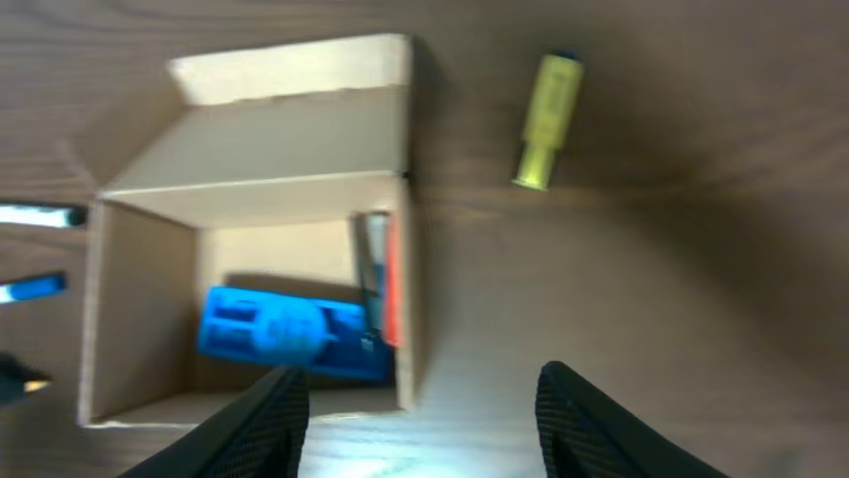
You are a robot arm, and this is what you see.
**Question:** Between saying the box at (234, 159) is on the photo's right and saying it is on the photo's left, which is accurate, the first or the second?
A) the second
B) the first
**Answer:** A

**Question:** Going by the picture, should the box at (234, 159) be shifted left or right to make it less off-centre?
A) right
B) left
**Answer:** A

